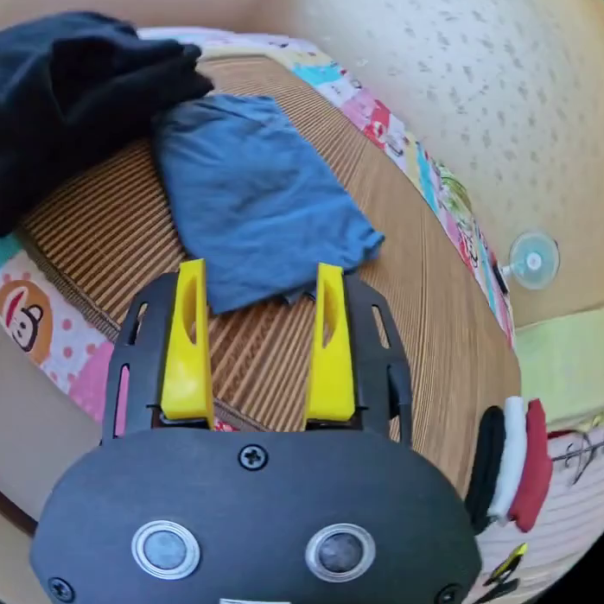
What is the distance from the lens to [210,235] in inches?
9.55

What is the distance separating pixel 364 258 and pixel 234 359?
25.8cm

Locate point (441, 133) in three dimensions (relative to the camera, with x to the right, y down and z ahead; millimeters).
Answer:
(827, -890, 1052)

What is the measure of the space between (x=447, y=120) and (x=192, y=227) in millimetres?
1492

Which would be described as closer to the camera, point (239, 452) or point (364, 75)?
point (239, 452)

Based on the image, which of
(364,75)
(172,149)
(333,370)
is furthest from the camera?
(364,75)

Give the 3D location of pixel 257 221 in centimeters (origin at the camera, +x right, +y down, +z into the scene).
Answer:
(-5.2, -9.6, 28.0)

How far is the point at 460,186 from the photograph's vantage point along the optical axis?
43.21 inches

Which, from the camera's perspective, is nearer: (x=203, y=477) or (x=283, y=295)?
(x=203, y=477)

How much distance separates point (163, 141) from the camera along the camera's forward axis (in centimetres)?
22.2

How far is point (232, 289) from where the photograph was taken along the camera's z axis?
9.57 inches

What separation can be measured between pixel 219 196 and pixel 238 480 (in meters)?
0.276

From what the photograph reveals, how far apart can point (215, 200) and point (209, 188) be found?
17 millimetres

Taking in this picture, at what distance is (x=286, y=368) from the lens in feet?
0.867

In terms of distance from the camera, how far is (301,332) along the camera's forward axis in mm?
291

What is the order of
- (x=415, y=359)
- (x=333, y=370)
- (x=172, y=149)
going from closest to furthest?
1. (x=333, y=370)
2. (x=172, y=149)
3. (x=415, y=359)

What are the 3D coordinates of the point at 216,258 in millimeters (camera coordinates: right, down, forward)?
(-88, -44, 241)

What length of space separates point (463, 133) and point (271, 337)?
153.0 centimetres

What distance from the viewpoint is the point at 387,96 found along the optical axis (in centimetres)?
99.1

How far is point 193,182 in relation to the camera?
9.35 inches

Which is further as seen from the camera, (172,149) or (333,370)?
(172,149)

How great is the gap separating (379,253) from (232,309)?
1.042ft

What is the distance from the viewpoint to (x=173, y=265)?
0.220 metres
